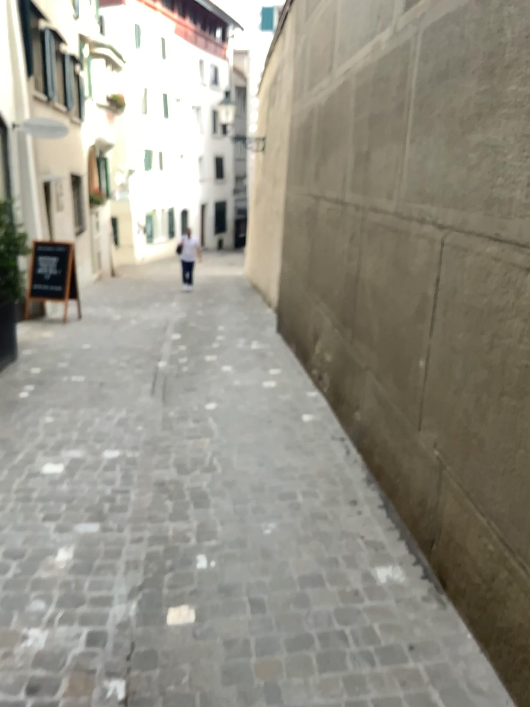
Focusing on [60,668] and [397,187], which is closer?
[60,668]

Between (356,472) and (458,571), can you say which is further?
(356,472)

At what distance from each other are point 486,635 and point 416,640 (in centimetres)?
24

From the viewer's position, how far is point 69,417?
14.1 feet

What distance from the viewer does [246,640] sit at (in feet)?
6.76

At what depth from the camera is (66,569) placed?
2.48m

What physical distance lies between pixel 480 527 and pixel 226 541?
1166 millimetres

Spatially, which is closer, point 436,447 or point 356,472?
point 436,447

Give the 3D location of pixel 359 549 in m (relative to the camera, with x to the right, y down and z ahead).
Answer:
(0.42, 0.90, 2.63)

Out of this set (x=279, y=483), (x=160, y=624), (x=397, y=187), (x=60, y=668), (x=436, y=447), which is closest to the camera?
(x=60, y=668)

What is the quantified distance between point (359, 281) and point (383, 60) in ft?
4.17

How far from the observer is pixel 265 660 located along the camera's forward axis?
6.47ft

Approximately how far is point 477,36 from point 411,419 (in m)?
1.58

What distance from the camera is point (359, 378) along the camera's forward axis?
372 centimetres

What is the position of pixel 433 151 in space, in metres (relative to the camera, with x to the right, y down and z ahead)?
(0.71, -0.81, 2.50)

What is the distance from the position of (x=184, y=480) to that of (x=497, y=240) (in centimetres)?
215

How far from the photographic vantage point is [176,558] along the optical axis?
2.58 m

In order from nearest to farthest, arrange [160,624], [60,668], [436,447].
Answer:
1. [60,668]
2. [160,624]
3. [436,447]

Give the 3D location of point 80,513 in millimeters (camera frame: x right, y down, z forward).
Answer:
(-905, 826, 2939)

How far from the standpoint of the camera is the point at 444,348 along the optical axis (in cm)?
234

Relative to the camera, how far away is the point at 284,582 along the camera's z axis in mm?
2389

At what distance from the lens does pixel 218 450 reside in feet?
12.5

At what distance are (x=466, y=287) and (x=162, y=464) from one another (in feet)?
7.08
